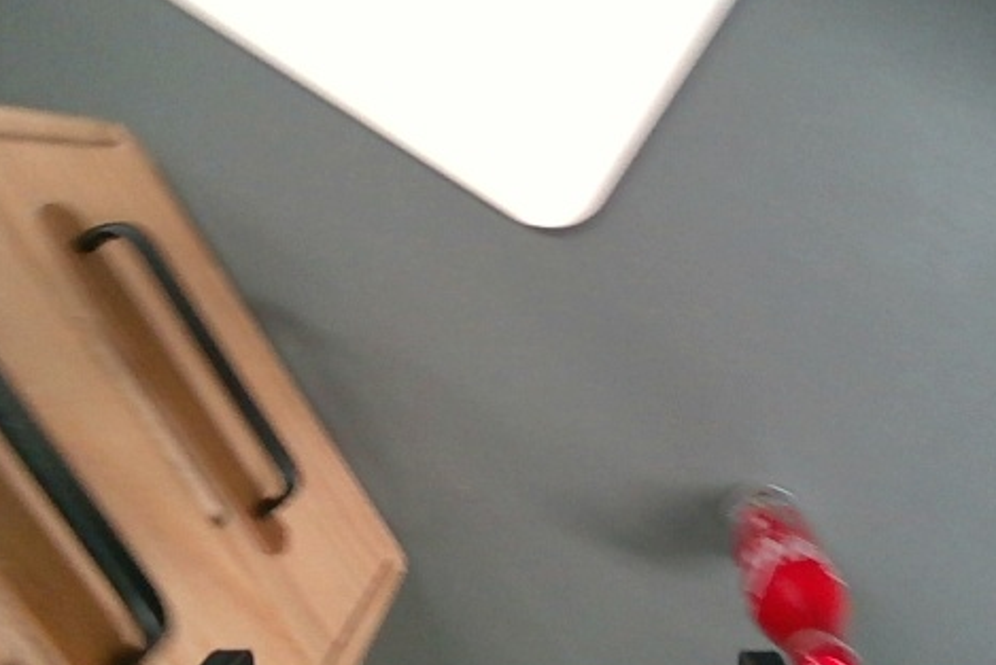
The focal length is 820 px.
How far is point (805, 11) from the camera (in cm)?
47.3
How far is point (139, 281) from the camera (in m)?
0.438
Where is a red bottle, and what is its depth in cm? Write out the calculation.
Pixel: (795, 587)
Endpoints: (758, 626), (839, 576)
Apparent size = sqrt((839 - 758)^2 + (626 - 576)^2) = 95 px
Physical size ≈ 5.2 cm
Depth = focal length * physical size / apparent size = 820 * 5.2 / 95 = 44.9 cm
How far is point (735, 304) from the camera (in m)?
0.519
